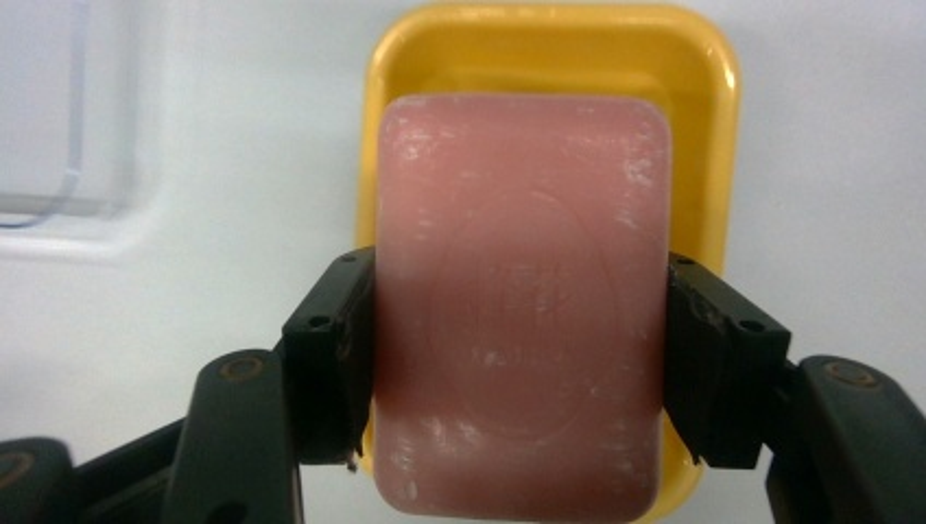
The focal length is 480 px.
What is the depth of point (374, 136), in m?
0.12
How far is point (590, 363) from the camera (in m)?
0.07
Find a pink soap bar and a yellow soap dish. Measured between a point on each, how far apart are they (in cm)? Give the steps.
Pink soap bar: pixel (523, 306), depth ≈ 7.4 cm
Yellow soap dish: pixel (547, 55), depth ≈ 12.6 cm
Offset across the image ≈ 6.3 cm
Depth offset = 12.6 − 7.4 = 5.2 cm
Straight-line distance = √(offset across the image² + depth offset²) = √(6.3² + 5.2²) = 8.2 cm
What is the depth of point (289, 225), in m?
0.16
